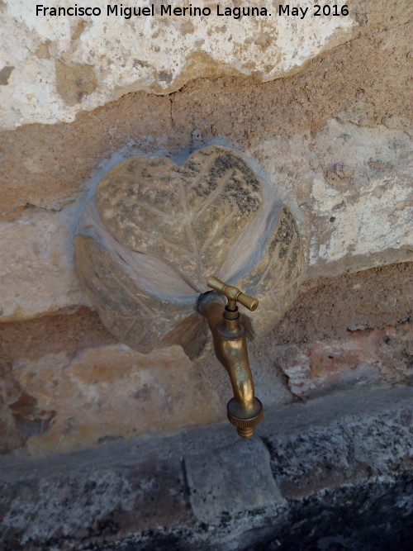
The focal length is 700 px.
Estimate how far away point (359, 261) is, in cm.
84.0
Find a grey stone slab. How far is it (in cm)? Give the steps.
Position in the image: (230, 481)
Opposite edges: (190, 493), (270, 468)
Apparent size = √((270 − 190)² + (493 − 468)²) = 84 px
Physical size ≈ 9.1 cm
Distance = focal length × physical size ÷ apparent size = 700 × 9.1 ÷ 84 = 75.8 cm
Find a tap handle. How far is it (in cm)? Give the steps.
Position in the image: (233, 293)
Opposite edges: (207, 279), (257, 306)
Apparent size = √((257 − 207)² + (306 − 279)²) = 57 px
Physical size ≈ 5.0 cm
Distance = focal length × physical size ÷ apparent size = 700 × 5.0 ÷ 57 = 61.4 cm
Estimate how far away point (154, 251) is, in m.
0.670
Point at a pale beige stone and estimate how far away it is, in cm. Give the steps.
Position in the image: (114, 396)
Opposite edges: (25, 391), (213, 392)
Apparent size = √((213 − 25)² + (392 − 391)²) = 188 px
Physical size ≈ 22.9 cm
Distance = focal length × physical size ÷ apparent size = 700 × 22.9 ÷ 188 = 85.3 cm
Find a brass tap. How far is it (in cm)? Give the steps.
Position in the image: (233, 352)
Opposite edges: (216, 277), (249, 436)
Apparent size = √((249 − 216)² + (436 − 277)²) = 162 px
Physical size ≈ 15.5 cm
Distance = focal length × physical size ÷ apparent size = 700 × 15.5 ÷ 162 = 67.0 cm
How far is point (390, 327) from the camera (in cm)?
90.5
